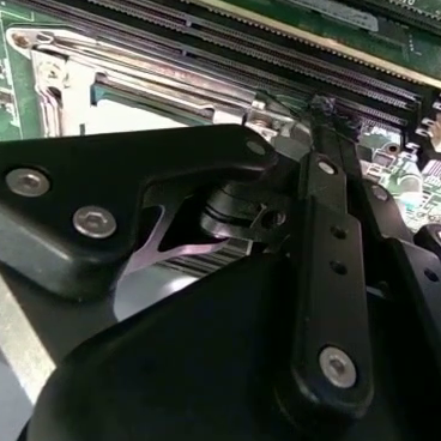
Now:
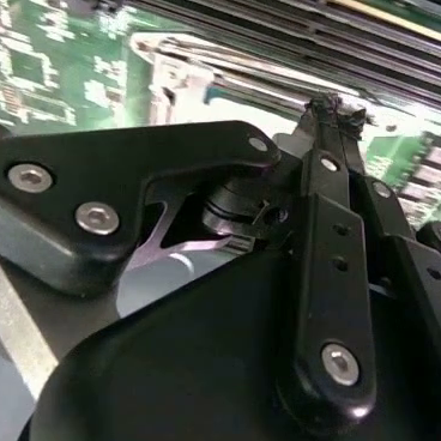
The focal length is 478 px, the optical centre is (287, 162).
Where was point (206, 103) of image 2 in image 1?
[94, 105]
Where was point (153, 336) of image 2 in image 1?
on the gripper
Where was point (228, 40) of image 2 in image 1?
[105, 35]
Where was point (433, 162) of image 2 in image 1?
hidden
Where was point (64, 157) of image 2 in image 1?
on the gripper
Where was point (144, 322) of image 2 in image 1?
on the gripper
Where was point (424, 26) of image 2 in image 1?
[275, 20]
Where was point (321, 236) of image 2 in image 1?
on the gripper
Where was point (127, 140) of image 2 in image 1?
on the gripper
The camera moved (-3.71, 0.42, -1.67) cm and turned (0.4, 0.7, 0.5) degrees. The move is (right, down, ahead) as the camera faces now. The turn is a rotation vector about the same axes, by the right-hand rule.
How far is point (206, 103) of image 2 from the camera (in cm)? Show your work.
Match in image 1: (94, 105)
Lens distortion: small
With the camera's turn undone = (94, 105) rotated by (-0.4, -0.7, -0.5) degrees = (87, 110)
Parallax in x = 87 - 206 = -119 px
Pixels from centre = 87 - 287 = -200 px
Depth = (focal length · move right - pixels from centre · move ahead) / parallax = (478 · (-3.71) - (-200) · (-1.67)) / (-119) = (-1773.38 - 334) / (-119) = -2107.38 / (-119) = 17.7 cm
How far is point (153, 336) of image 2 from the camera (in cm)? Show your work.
Match in image 1: it moves with the camera, so can't triangulate
Depth by eye ≈ 6.2 cm
